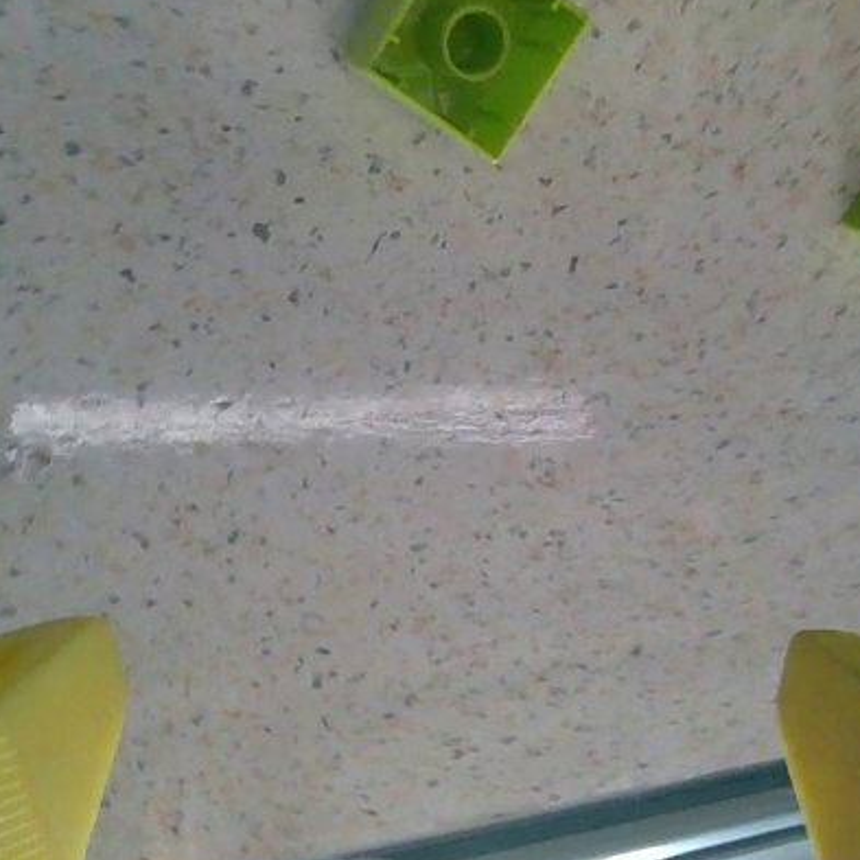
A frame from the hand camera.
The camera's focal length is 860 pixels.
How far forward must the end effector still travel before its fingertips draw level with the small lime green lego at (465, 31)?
approx. 0.101 m
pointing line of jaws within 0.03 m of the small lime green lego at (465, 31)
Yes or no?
no
